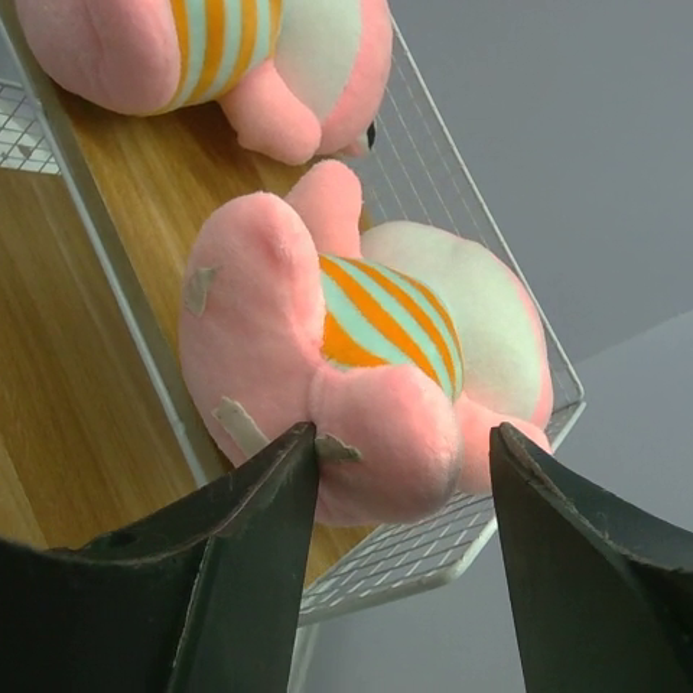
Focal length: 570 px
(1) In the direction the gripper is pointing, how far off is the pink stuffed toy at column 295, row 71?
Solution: 0.160 m
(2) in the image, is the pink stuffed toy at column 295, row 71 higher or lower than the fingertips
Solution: higher
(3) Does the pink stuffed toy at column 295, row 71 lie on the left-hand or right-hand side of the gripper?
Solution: left
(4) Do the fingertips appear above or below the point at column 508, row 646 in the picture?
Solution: above
